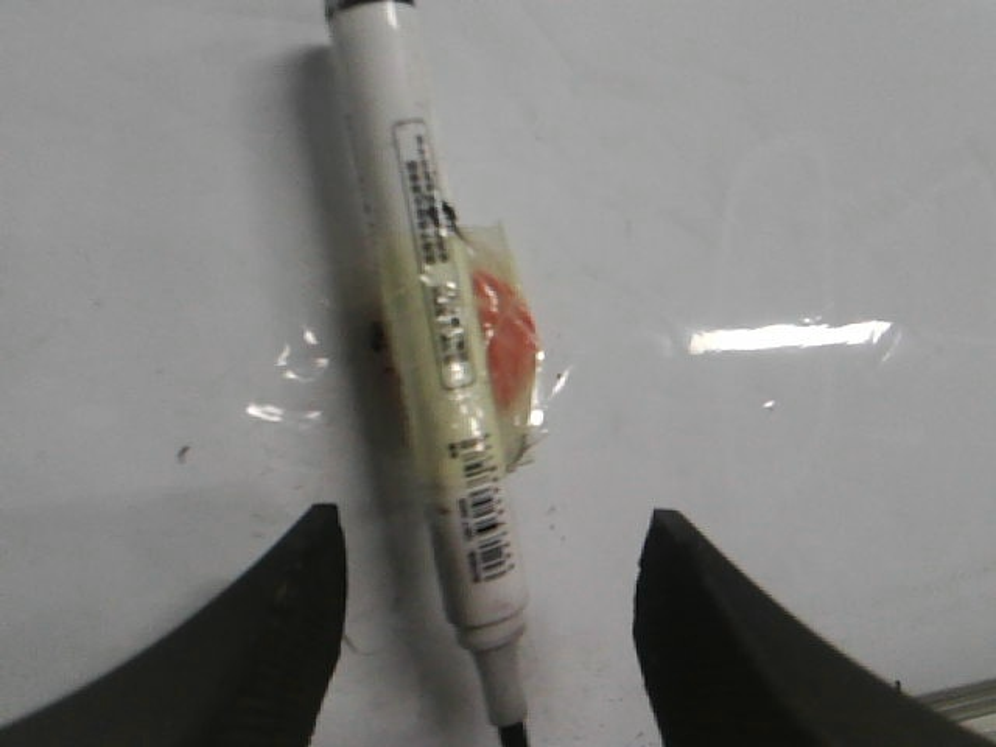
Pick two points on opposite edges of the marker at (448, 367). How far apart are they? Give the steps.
True size ≈ 1.5 cm
Endpoints: (401, 378), (486, 360)
Size in the image = √((486 - 401)² + (378 - 360)²) = 87 px
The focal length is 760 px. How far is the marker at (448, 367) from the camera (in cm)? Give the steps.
Depth = focal length × true size / size in the image = 760 × 1.5 / 87 = 13.1 cm
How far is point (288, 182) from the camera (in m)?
0.141
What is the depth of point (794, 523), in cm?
18.2
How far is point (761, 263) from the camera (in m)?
0.177
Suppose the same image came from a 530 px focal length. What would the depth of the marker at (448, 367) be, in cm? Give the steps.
Depth = focal length × true size / size in the image = 530 × 1.5 / 87 = 9.1 cm
